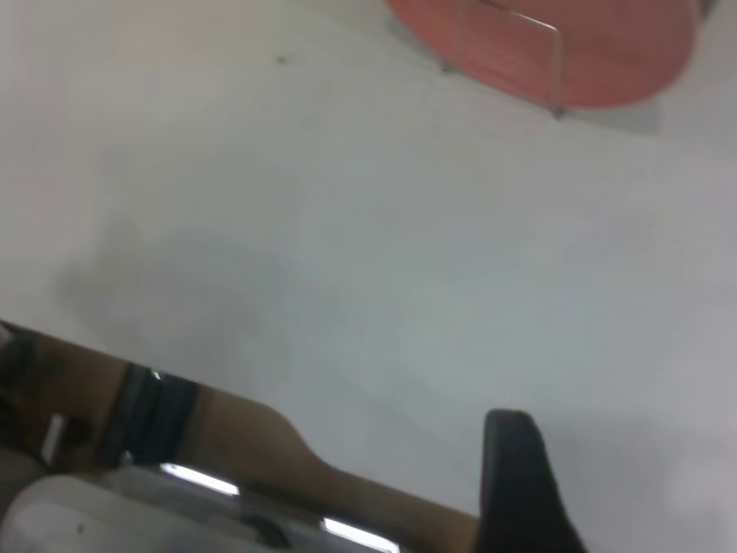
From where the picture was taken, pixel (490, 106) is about 50.2 cm away.
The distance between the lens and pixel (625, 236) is 47.6 cm.
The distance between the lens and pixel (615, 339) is 46.6 cm.
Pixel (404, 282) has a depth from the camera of 48.9 cm.
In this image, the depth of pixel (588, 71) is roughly 46.7 cm.
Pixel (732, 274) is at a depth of 46.4 cm.
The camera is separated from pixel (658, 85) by 42.7 cm.
